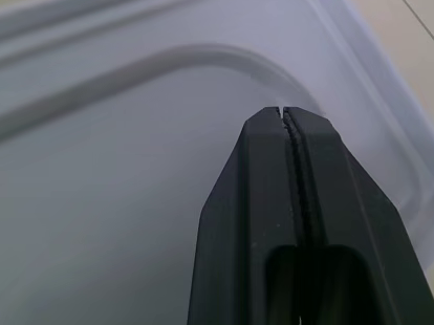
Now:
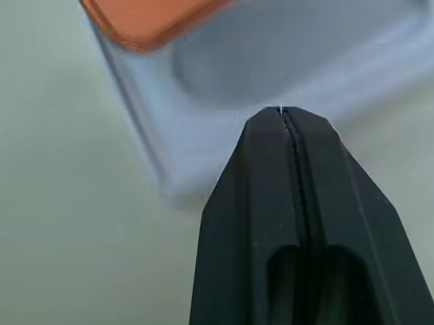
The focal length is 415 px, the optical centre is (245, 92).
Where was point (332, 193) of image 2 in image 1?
on the gripper
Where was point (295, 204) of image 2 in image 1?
on the gripper
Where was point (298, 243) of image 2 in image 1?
on the gripper
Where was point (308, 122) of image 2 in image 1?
on the gripper
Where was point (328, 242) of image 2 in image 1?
on the gripper
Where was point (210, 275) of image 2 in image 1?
on the gripper
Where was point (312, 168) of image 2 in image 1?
on the gripper
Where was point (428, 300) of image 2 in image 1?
on the gripper
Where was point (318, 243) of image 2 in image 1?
on the gripper
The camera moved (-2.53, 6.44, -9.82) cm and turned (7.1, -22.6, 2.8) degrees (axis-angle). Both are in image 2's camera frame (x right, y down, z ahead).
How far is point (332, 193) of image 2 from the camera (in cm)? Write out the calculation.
Match in image 1: it moves with the camera, so can't triangulate
Estimated depth ≈ 6.5 cm
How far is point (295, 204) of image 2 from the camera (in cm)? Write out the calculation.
Match in image 1: it moves with the camera, so can't triangulate
Estimated depth ≈ 6.5 cm
